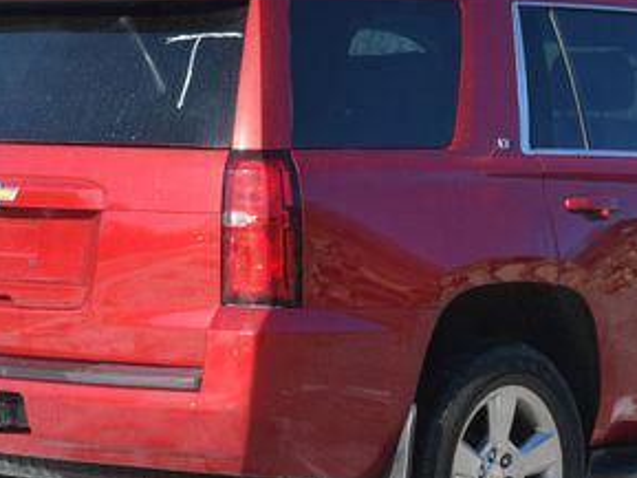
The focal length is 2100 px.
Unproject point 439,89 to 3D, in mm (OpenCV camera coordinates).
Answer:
(364, -450, 6295)

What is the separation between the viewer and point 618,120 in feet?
22.6

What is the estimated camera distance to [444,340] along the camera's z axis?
6269 mm

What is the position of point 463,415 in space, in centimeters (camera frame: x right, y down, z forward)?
(42, 51, 609)

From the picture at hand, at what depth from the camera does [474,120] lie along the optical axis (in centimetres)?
633

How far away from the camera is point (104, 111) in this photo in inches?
236

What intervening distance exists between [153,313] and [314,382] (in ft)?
1.57

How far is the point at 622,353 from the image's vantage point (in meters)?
6.69

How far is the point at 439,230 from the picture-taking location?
6033 millimetres

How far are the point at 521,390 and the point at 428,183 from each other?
74 centimetres

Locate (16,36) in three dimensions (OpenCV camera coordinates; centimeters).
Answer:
(-89, -60, 627)

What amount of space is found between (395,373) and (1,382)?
3.65ft

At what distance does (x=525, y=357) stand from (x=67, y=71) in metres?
1.61

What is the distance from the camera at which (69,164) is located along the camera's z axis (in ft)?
19.4

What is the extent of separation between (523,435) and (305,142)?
1288 millimetres

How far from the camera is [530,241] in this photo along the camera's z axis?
6313mm

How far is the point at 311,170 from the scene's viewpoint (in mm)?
5748

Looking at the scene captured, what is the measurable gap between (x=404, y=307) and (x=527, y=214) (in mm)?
628
